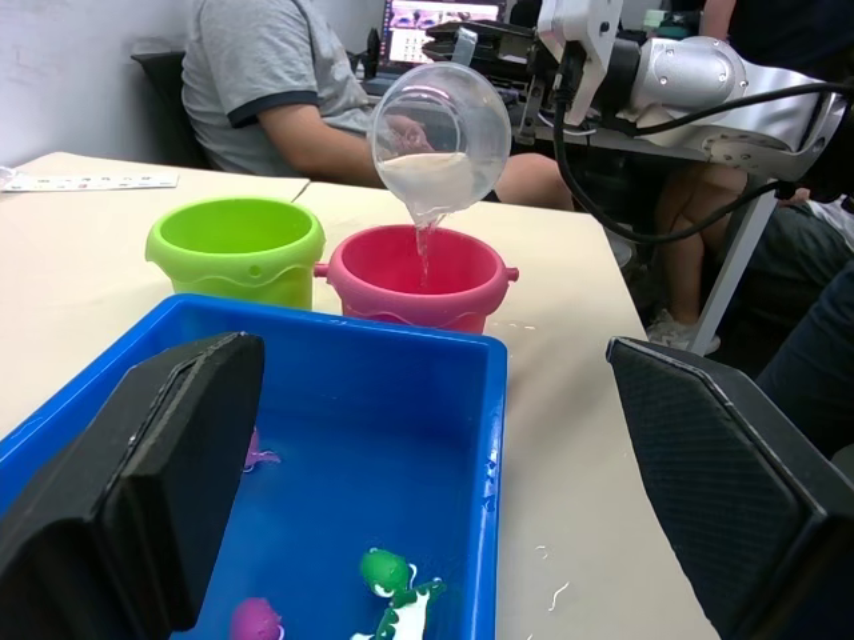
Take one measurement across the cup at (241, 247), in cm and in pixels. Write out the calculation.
Actual span ≈ 11.1 cm
Opposite edges: (149, 235), (319, 258)
Apparent span = √((319 - 149)² + (258 - 235)²) = 172 px
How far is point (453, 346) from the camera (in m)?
0.289
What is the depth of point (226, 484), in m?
0.076
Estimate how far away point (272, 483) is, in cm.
28.9
